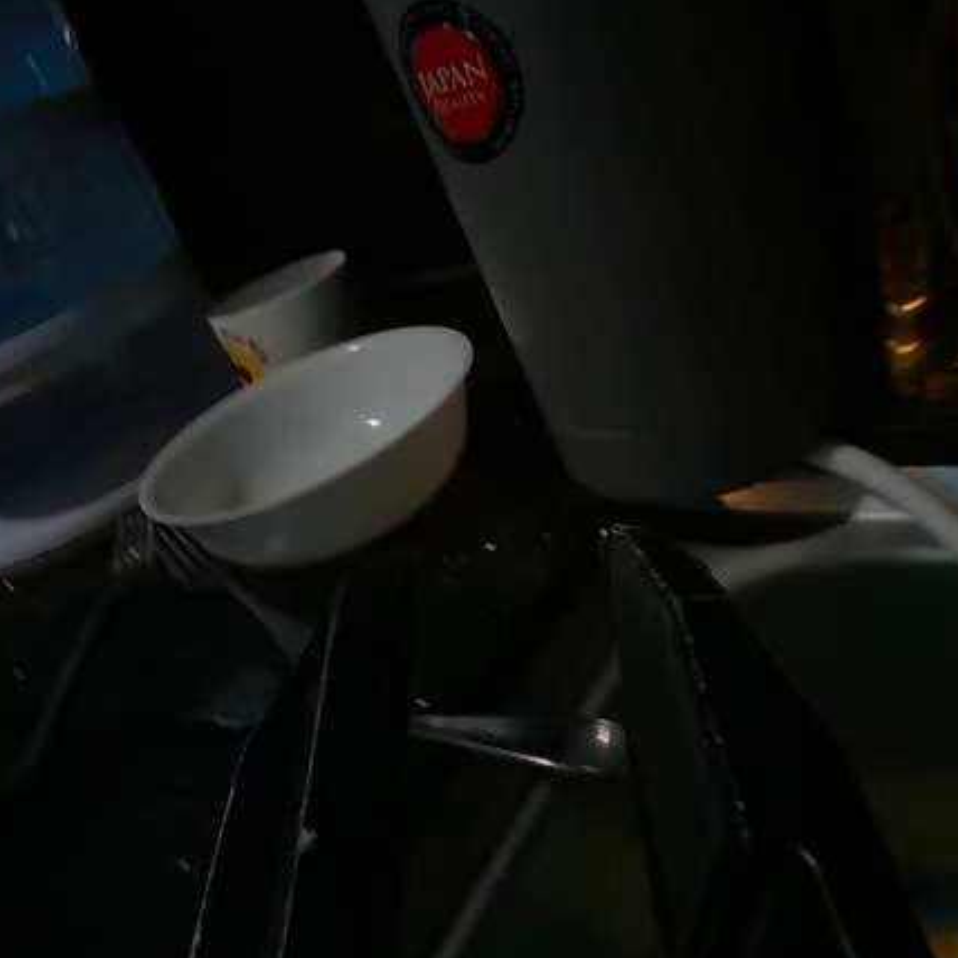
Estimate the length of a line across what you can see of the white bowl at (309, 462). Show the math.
Real size ≈ 12.4 cm
Edge pixels: (180, 527), (462, 386)
Size in the image = √((462 − 180)² + (527 − 386)²) = 315 px
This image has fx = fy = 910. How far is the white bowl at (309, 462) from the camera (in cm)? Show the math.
Depth = focal length × real size / size in the image = 910 × 12.4 / 315 = 35.8 cm
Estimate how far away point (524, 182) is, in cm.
27.7
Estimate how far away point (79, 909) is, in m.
0.246
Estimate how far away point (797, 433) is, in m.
0.309
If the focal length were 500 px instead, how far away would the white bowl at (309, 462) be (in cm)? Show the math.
Depth = focal length × real size / size in the image = 500 × 12.4 / 315 = 19.7 cm
